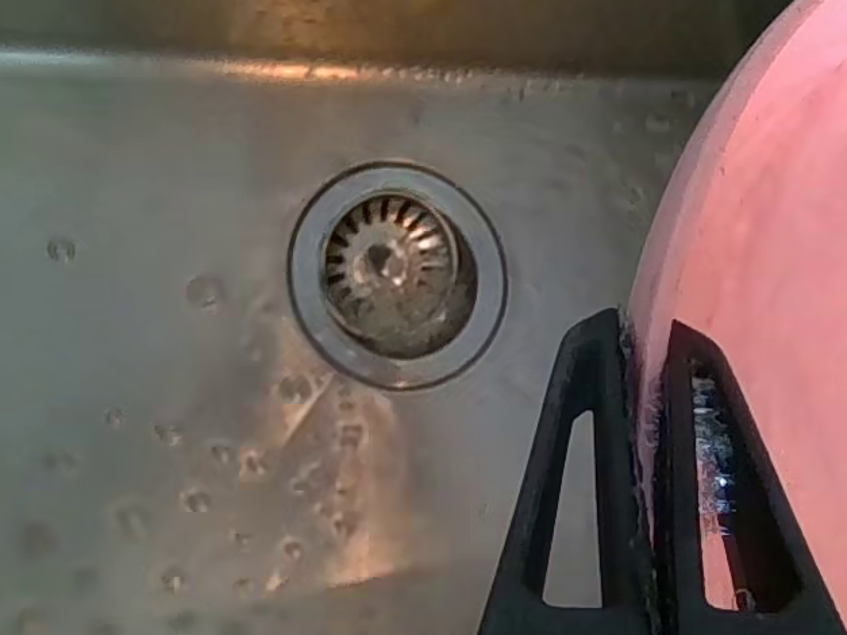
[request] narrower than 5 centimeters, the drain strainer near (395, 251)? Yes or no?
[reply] No.
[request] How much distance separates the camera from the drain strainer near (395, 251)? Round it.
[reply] 44 centimeters.
